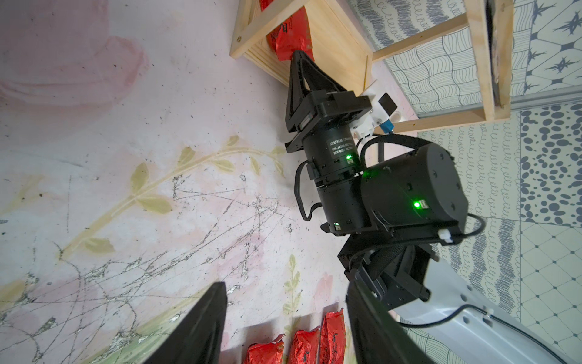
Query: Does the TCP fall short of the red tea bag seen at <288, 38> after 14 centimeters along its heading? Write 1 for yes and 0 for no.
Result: 1
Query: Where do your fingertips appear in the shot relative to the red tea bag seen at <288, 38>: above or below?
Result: below
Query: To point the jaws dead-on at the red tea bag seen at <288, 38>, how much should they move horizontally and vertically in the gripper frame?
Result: right: 0.2 centimeters; up: 11.7 centimeters
